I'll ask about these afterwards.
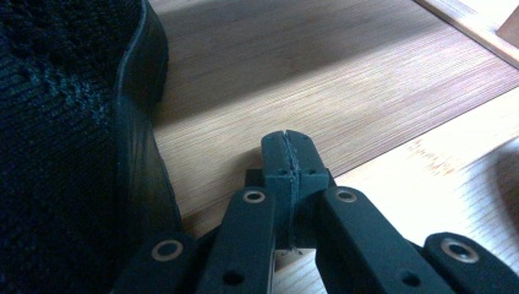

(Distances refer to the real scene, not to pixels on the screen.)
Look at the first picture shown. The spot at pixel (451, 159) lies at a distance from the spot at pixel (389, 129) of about 0.027 meters.
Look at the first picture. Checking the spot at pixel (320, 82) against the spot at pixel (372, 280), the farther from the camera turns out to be the spot at pixel (320, 82).
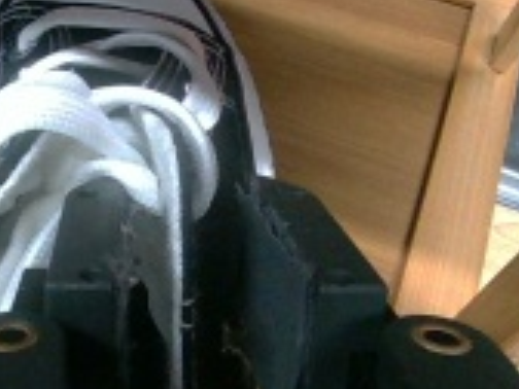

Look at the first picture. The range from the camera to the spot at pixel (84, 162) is 0.067 meters.
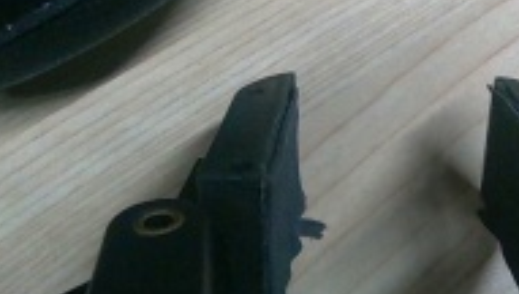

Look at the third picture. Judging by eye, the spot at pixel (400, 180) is 0.108 meters from the camera.
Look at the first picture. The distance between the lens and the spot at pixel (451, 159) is 0.111 meters.
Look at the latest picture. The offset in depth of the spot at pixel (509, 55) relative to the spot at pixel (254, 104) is 0.032 meters.
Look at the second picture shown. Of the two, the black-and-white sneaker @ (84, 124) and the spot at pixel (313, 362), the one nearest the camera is the spot at pixel (313, 362).
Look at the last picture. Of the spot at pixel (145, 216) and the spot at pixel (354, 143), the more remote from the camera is the spot at pixel (354, 143).
